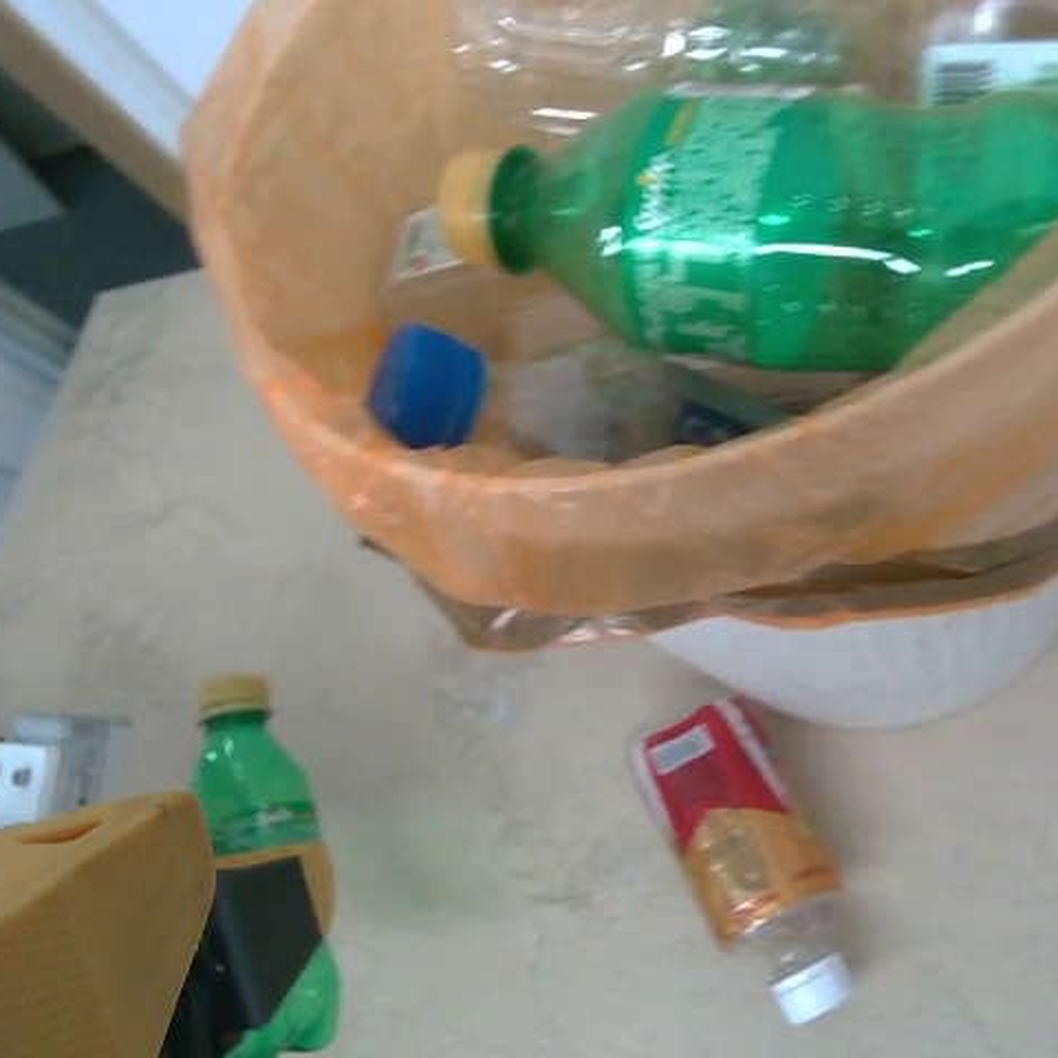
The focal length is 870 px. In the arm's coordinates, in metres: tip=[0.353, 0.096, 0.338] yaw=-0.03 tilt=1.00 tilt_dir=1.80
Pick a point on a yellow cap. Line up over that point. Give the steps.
Yellow cap: pixel (239, 693)
Spot straight below the gripper: (926, 944)
Offset right in the image ≈ -0.269 m
Offset up in the image ≈ 0.098 m
Image right, in the arm's axes = (cos(yaw), sin(yaw)) = (cos(-0.03), sin(-0.03)) = (1.000, -0.030)
Image up, in the arm's axes = (-sin(yaw), cos(yaw)) = (0.030, 1.000)
Move = offset right * image right + offset up * image up = -0.269 * (1.000, -0.030) + 0.098 * (0.030, 1.000) = (-0.266, 0.106) m
Goal = tip + move = (0.353, 0.096) + (-0.266, 0.106) = (0.087, 0.202) m
Length of the move = sqrt((-0.266)^2 + 0.106^2) = 0.286 m
Lined up before moving (within 0.02 m)? 0.286 >= 0.02, so no
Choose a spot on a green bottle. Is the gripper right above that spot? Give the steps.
Green bottle: pixel (779, 230)
Spot straight below the gripper: (926, 944)
Offset right in the image ≈ 0.015 m (measured in the arm's xy plane; from this camera angle, the point appears left of the landing spot)
Offset up in the image ≈ 0.118 m
Image right, in the arm's axes = (cos(yaw), sin(yaw)) = (cos(-0.03), sin(-0.03)) = (1.000, -0.030)
Image up, in the arm's axes = (-sin(yaw), cos(yaw)) = (0.030, 1.000)
Move = offset right * image right + offset up * image up = 0.015 * (1.000, -0.030) + 0.118 * (0.030, 1.000) = (0.019, 0.118) m
Goal = tip + move = (0.353, 0.096) + (0.019, 0.118) = (0.372, 0.214) m
Length of the move = sqrt(0.019^2 + 0.118^2) = 0.120 m
Lined up (within 0.02 m)? 0.120 >= 0.02, so no
